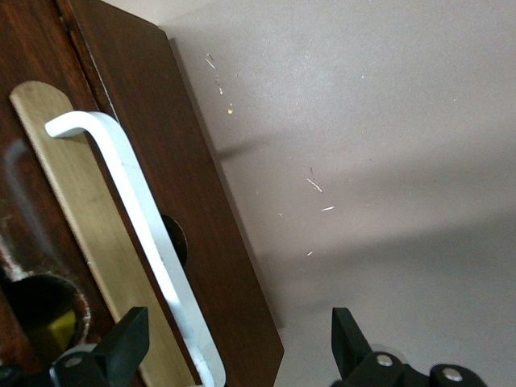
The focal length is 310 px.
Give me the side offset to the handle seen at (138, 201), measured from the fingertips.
left 4.6 cm

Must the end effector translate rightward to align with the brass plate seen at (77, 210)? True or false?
false

